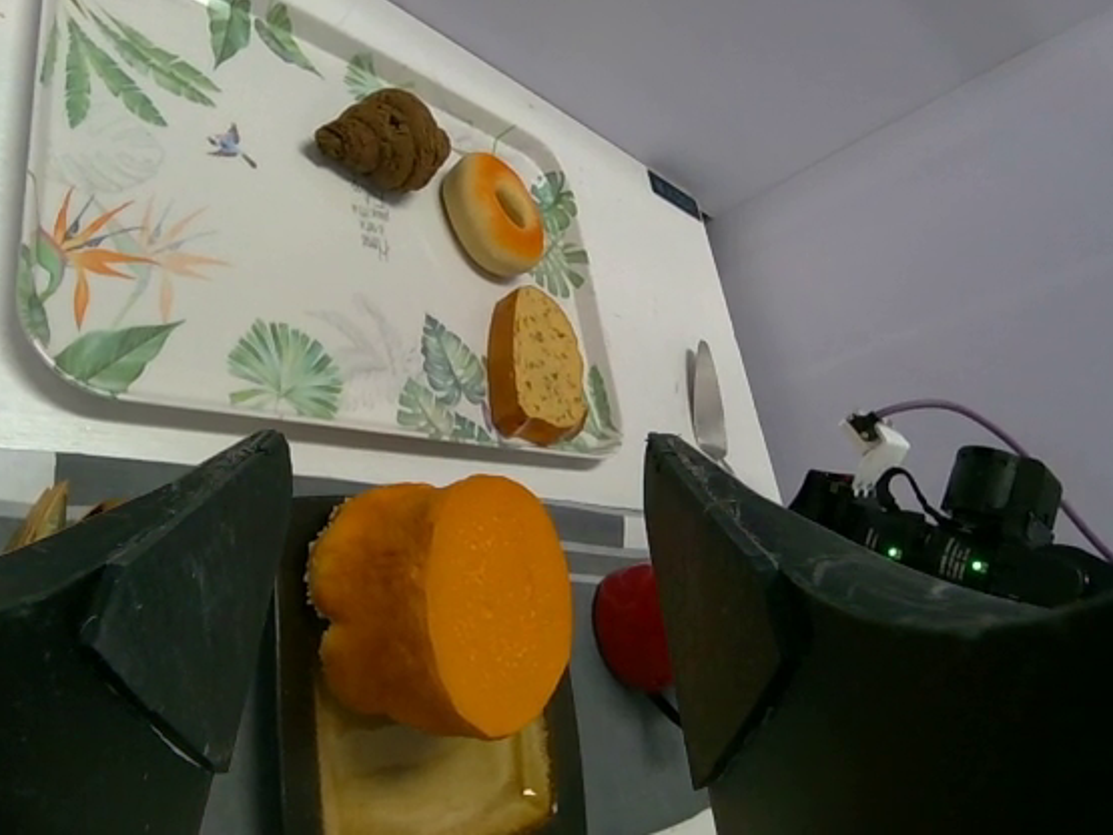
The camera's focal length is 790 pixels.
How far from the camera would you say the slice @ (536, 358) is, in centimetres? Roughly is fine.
57 cm
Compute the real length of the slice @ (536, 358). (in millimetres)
118 mm
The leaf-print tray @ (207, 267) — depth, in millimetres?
428 mm
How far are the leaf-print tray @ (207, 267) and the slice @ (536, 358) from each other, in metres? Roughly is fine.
0.24 m
